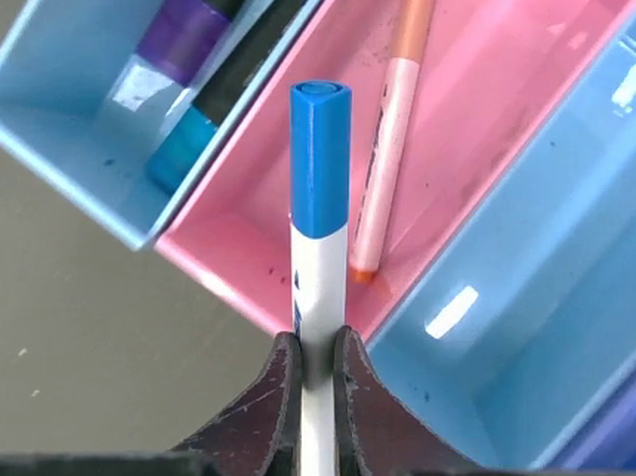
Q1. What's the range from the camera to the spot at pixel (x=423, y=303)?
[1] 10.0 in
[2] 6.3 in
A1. 1

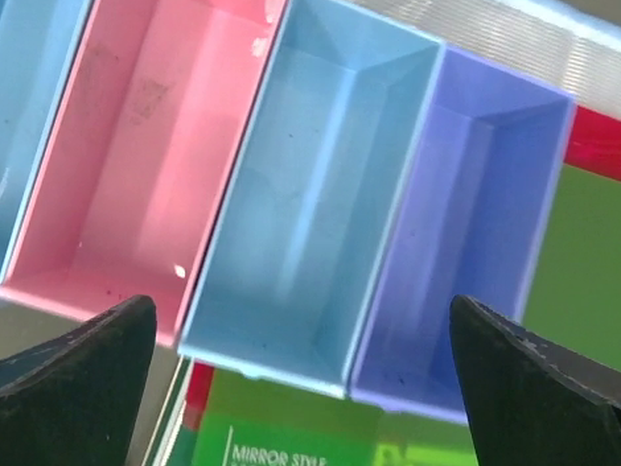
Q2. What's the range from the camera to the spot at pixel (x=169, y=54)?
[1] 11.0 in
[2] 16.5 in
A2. 1

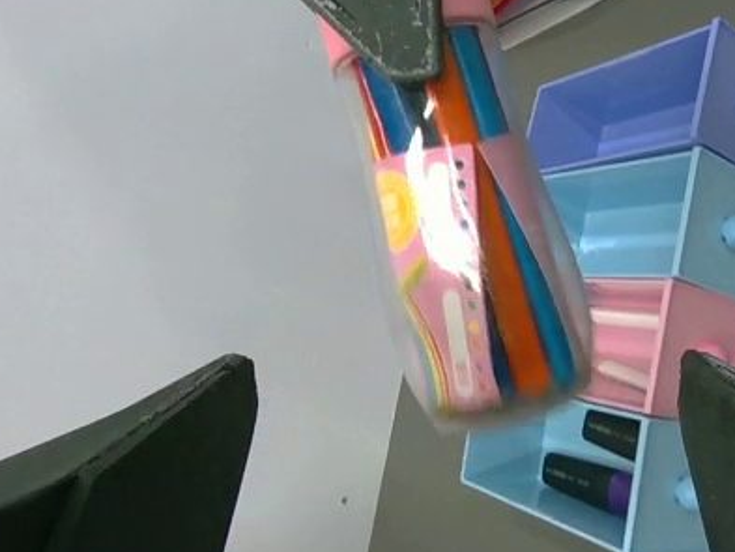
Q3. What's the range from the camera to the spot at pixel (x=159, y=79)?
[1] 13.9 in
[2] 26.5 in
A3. 2

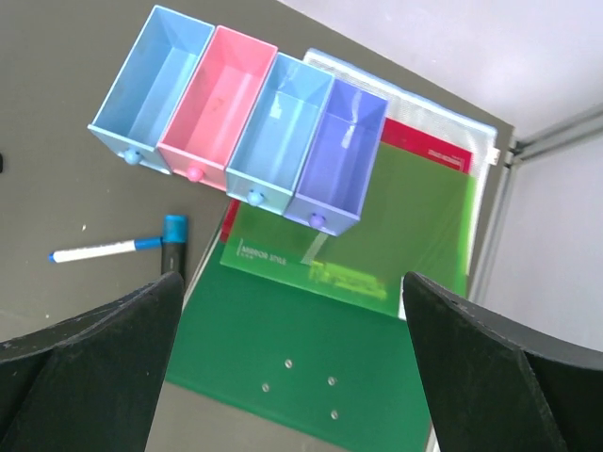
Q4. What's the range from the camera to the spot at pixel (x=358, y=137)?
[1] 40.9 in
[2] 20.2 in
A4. 2

